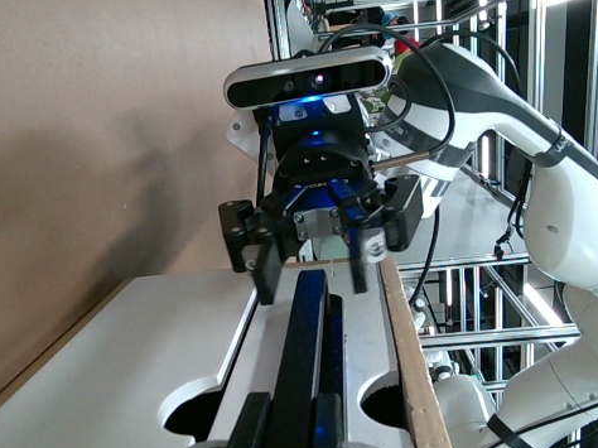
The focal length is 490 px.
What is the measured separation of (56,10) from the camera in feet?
1.079

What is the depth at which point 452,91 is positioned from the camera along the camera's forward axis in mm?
459

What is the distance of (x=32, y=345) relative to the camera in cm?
27.1

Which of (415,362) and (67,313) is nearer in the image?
(415,362)

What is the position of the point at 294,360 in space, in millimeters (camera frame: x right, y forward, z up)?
(-1, 171, -48)

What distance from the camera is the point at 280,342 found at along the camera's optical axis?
246mm

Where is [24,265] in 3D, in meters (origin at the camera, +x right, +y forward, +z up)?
(-0.150, 0.272, -0.023)

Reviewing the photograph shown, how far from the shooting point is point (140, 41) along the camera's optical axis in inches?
18.25

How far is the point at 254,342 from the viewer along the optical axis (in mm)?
251

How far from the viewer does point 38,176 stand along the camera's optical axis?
0.293 metres

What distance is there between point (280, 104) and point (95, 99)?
0.474 ft

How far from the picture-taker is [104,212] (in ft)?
1.197

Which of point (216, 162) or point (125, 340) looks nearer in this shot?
point (125, 340)

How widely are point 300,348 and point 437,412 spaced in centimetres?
6.2

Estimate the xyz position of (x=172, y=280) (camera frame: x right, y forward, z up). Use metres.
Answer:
(-0.092, 0.360, -0.042)

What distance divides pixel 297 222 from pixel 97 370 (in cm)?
15.6

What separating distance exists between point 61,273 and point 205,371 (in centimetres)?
13.3

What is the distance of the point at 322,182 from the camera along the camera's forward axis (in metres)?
0.342

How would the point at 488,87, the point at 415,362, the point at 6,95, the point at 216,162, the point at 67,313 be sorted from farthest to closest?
the point at 216,162, the point at 488,87, the point at 67,313, the point at 6,95, the point at 415,362

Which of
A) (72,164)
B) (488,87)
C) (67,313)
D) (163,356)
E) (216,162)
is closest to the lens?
(163,356)

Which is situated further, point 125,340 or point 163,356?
point 125,340

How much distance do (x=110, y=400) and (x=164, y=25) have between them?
0.434m

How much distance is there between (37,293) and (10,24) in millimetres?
151
